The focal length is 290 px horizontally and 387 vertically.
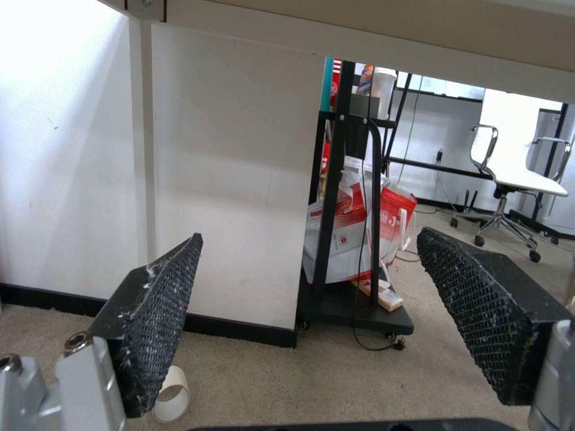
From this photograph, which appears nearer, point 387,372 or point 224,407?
point 224,407

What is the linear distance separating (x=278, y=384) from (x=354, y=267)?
0.410 meters

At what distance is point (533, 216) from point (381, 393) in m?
2.757

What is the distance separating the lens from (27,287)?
0.880m

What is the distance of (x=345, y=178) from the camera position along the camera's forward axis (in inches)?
48.62

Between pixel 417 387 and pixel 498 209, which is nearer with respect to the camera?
pixel 417 387

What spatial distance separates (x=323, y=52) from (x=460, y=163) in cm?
274.0

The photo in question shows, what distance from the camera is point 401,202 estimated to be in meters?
1.175

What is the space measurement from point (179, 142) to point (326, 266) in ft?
1.803

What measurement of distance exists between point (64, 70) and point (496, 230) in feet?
9.895

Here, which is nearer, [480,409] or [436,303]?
[480,409]

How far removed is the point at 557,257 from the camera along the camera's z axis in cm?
221.5

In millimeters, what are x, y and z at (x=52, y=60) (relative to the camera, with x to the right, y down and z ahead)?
(-597, -307, 738)

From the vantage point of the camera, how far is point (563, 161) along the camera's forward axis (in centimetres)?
237.6

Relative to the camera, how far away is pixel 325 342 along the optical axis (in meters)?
0.980

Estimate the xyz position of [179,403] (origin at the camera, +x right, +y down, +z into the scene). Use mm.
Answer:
(-258, 336, 709)

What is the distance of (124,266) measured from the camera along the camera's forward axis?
0.871m

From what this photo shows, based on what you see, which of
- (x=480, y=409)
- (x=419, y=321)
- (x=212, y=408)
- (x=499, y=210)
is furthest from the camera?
(x=499, y=210)

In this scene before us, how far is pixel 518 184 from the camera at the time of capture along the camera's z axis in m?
2.043

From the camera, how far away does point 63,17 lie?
2.322 feet

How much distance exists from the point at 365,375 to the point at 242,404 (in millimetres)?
385

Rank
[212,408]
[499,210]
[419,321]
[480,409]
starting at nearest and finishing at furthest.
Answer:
1. [212,408]
2. [480,409]
3. [419,321]
4. [499,210]

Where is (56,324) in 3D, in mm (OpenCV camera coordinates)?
(-672, 228, 848)
